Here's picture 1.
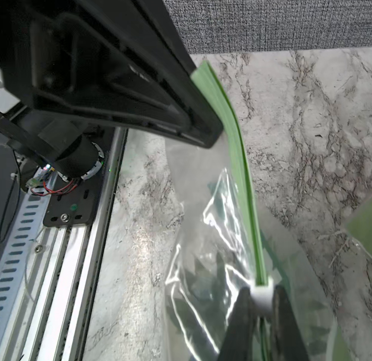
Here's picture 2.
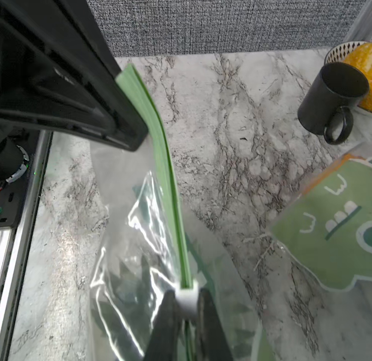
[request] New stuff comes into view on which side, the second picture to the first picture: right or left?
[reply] left
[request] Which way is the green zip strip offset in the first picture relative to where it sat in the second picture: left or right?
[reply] right
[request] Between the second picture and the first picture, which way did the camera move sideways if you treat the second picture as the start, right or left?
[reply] left
